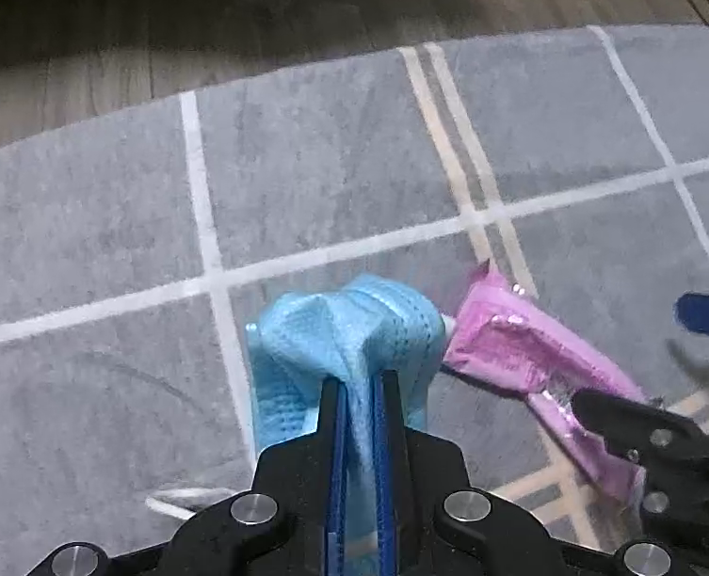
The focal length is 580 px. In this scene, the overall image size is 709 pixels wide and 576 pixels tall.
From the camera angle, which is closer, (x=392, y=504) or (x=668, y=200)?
(x=392, y=504)

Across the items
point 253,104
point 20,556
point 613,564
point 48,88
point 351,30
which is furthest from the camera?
point 351,30

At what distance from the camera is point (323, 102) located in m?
0.270

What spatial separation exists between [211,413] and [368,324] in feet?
0.388

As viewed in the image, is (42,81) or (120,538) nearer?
(120,538)

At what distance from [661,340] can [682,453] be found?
0.386 ft

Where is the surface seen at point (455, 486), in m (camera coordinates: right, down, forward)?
(0.016, 0.032, 0.087)

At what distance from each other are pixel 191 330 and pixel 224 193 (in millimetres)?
63

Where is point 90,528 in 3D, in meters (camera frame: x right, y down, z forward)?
(-0.100, 0.093, 0.191)

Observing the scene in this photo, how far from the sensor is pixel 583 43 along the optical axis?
309 mm

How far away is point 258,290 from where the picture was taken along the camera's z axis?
23.5 centimetres

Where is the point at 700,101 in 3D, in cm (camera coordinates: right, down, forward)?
(22.1, -11.6, 30.8)

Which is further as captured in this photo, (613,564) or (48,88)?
(48,88)

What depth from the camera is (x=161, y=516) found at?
19.7 cm

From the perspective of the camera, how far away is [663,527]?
0.133 metres

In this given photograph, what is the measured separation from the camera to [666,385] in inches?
9.52

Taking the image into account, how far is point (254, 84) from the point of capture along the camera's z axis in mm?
269

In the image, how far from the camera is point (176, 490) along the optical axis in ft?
0.663

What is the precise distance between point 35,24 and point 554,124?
0.590 m

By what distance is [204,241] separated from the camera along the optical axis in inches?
9.40

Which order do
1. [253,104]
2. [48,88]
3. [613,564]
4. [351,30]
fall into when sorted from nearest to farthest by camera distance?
[613,564] → [253,104] → [48,88] → [351,30]

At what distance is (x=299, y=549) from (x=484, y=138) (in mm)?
240

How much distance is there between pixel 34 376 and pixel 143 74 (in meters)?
0.429
